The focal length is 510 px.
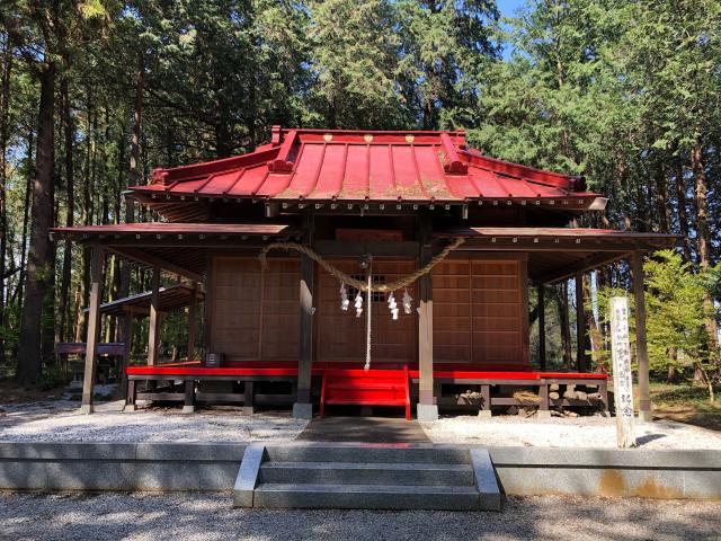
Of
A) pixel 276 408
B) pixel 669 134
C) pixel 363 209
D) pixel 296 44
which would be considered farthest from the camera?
pixel 296 44

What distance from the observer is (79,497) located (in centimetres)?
513

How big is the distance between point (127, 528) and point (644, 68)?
1660 cm

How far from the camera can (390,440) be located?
21.1 feet

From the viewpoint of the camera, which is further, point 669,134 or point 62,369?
point 62,369

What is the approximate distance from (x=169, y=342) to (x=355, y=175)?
17.7m

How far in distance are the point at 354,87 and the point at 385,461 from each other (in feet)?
53.6

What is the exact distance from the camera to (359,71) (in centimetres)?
1923

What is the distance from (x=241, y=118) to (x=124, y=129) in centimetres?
536

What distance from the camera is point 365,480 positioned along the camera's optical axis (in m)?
5.12

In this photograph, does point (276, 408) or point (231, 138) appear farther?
point (231, 138)

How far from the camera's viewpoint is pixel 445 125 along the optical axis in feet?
68.2

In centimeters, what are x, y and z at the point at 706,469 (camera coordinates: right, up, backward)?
(351, -202, -515)

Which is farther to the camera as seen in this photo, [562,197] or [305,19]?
[305,19]

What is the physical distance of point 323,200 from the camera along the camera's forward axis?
779 centimetres

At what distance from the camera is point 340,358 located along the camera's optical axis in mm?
9969

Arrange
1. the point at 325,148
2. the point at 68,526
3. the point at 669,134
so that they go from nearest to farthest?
1. the point at 68,526
2. the point at 325,148
3. the point at 669,134

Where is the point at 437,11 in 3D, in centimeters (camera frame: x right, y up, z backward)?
(346, 1161, -2281)

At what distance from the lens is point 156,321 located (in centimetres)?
1159

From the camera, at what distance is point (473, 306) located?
33.2ft

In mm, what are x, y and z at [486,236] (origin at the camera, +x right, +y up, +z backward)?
(2084, 570, -8430)

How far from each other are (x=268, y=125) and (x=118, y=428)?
1583cm

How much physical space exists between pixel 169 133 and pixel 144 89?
3.27 m
